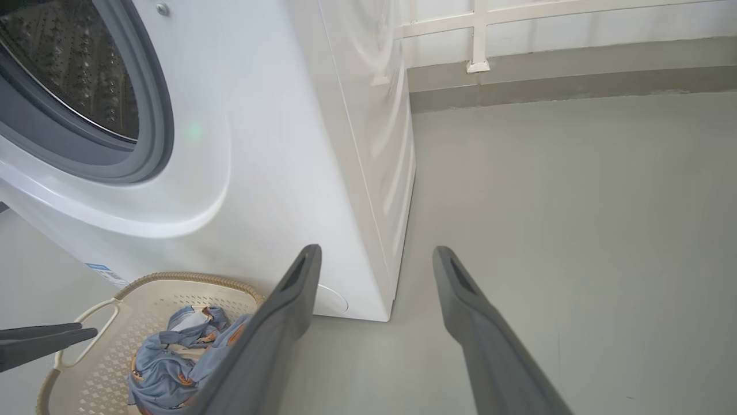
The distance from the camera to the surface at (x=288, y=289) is 81 mm.
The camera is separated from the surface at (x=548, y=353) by 357 mm.
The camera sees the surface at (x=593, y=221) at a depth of 489 mm.
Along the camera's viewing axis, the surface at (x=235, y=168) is 254 mm out.
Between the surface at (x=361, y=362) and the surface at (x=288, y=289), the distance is 377 mm.
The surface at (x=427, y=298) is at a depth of 451 mm.
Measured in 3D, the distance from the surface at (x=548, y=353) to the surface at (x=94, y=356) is 617 mm.
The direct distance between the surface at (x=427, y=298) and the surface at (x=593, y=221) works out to 328 mm.
